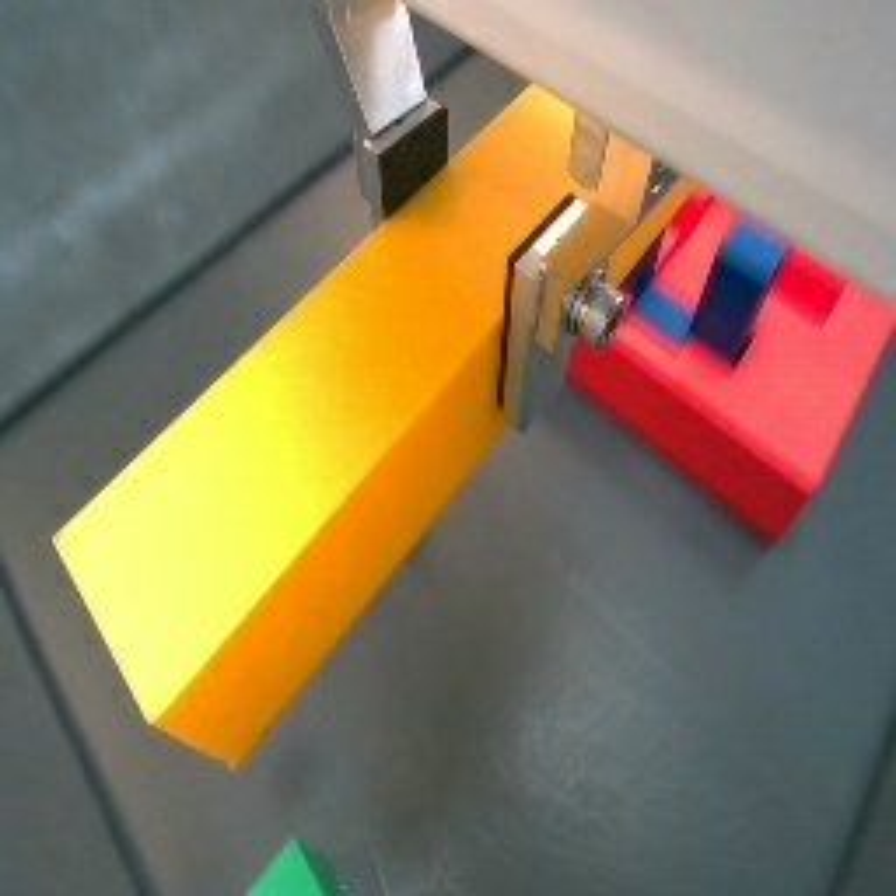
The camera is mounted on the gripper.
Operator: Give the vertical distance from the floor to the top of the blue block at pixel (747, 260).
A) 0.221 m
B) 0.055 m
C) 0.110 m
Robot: C)
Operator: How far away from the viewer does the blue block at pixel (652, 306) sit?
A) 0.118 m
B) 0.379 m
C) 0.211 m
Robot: B)
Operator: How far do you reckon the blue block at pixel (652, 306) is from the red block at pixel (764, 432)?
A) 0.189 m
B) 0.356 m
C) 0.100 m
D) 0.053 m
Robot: C)
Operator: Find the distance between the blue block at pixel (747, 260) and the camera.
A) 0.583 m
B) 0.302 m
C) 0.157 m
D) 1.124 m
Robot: B)
